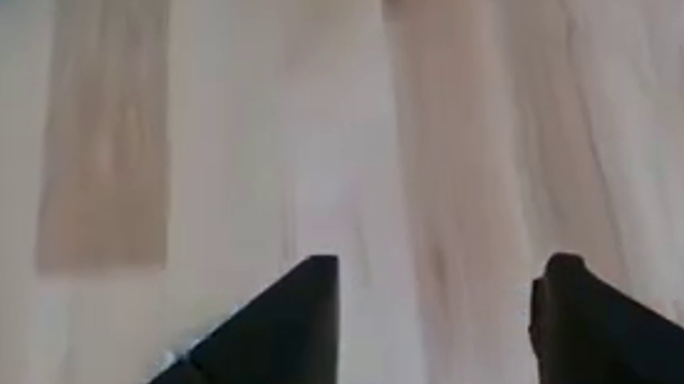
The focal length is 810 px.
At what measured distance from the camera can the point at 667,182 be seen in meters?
0.307

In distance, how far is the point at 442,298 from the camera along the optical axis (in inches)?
11.21

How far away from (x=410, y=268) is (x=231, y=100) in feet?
0.312

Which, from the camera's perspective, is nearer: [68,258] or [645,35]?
[68,258]

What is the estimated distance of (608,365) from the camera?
0.078m

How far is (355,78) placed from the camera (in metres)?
0.319

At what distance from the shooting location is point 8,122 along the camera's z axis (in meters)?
0.305

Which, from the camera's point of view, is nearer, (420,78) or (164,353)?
(164,353)

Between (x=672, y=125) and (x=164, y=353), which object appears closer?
(x=164, y=353)

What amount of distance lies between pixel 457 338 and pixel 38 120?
17.5 cm

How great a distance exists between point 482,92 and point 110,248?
0.153 metres

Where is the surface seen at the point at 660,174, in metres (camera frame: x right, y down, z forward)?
(0.123, -0.007, 0.307)

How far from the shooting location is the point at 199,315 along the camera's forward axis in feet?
0.915

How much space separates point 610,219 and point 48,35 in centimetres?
23.1

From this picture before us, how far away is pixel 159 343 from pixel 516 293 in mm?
125

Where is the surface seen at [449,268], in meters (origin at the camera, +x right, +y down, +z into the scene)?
(0.039, 0.027, 0.289)

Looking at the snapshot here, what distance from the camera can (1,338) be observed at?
0.273m

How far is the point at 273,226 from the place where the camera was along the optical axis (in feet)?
0.960

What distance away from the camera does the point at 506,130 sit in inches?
12.30

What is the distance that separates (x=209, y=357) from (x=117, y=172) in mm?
235

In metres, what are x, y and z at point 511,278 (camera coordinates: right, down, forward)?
(0.061, 0.031, 0.289)
